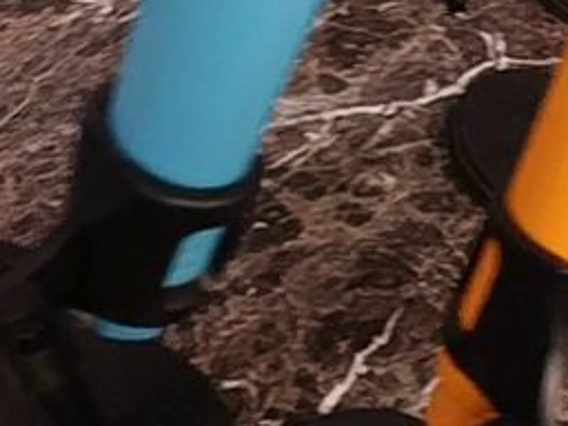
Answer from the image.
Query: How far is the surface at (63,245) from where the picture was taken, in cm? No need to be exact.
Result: Approx. 16 cm.
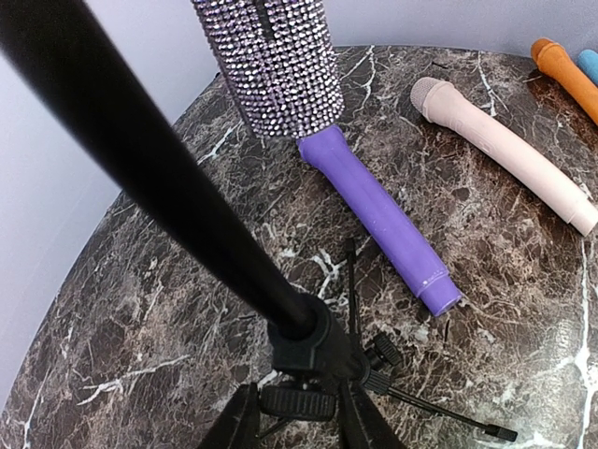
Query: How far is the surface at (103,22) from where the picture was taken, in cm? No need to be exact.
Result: Approx. 38 cm.
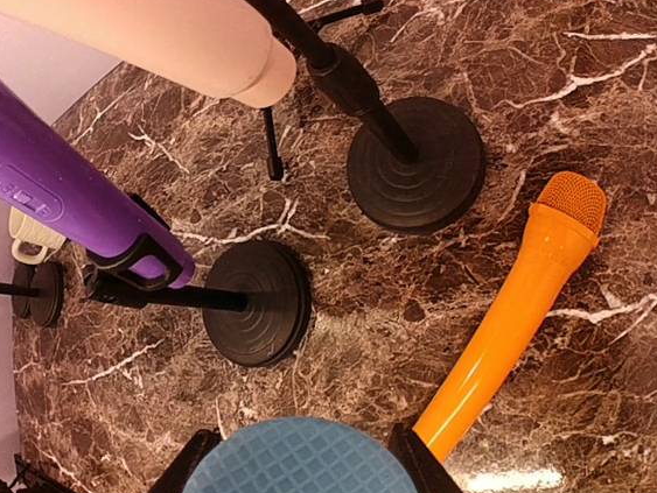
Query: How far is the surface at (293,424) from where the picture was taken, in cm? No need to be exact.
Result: Approx. 7 cm.
